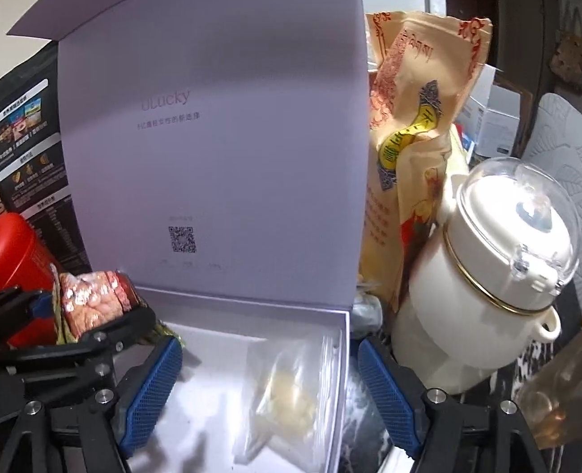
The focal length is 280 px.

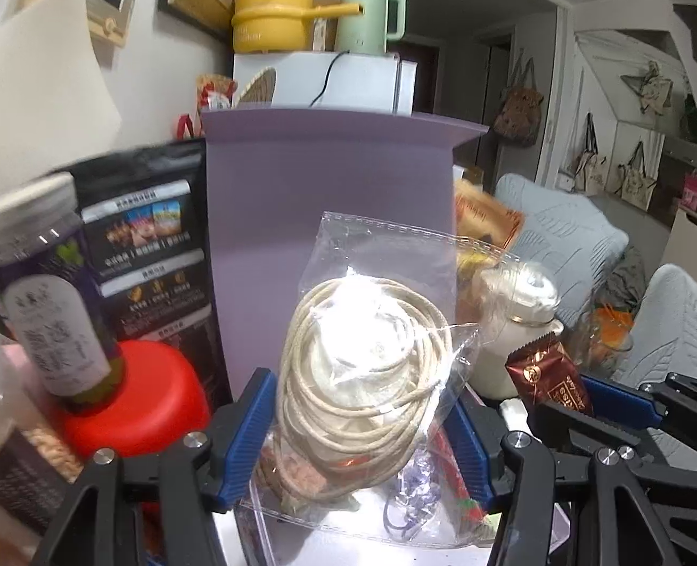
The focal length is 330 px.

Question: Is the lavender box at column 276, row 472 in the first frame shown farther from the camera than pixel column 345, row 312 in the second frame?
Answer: Yes.

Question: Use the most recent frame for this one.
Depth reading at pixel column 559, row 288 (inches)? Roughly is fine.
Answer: 23

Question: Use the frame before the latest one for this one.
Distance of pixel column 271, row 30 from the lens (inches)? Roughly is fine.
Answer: 4

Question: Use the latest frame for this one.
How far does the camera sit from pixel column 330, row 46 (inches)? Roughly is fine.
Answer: 33

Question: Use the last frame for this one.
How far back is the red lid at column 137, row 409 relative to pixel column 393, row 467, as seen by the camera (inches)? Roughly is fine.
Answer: 2

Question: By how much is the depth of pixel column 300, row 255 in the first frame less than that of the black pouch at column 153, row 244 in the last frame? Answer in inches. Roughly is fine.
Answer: 2

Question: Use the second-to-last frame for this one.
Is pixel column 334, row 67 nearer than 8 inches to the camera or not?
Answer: Yes.

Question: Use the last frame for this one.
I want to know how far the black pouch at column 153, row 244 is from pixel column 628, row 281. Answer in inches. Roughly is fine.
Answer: 86

